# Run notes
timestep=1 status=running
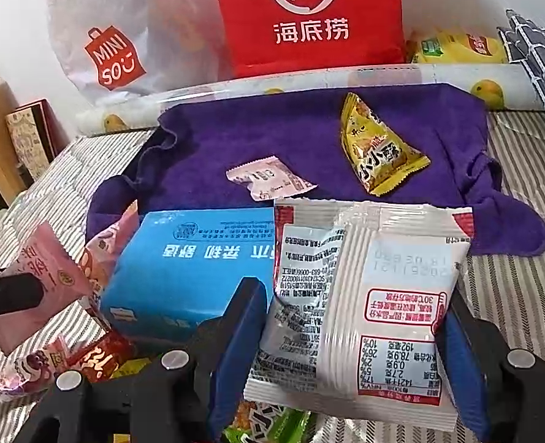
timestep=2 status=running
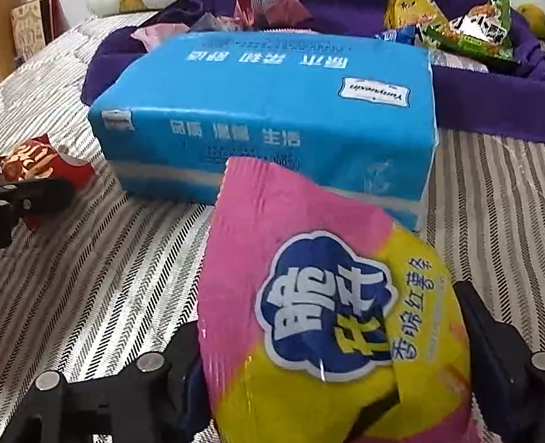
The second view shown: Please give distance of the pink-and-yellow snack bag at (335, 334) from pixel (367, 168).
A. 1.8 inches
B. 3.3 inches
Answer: B.
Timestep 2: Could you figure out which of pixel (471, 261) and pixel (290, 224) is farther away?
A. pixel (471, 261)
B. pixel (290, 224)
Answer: A.
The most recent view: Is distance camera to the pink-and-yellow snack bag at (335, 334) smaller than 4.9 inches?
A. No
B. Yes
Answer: B.
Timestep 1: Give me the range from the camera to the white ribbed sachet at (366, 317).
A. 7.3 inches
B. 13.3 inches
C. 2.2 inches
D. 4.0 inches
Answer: D.
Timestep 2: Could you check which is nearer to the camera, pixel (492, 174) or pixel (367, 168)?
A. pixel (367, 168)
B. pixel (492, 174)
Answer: A.
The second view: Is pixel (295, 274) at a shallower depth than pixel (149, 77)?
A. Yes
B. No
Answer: A.
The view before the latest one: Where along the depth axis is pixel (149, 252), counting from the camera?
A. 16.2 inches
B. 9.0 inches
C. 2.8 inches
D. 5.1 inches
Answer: B.
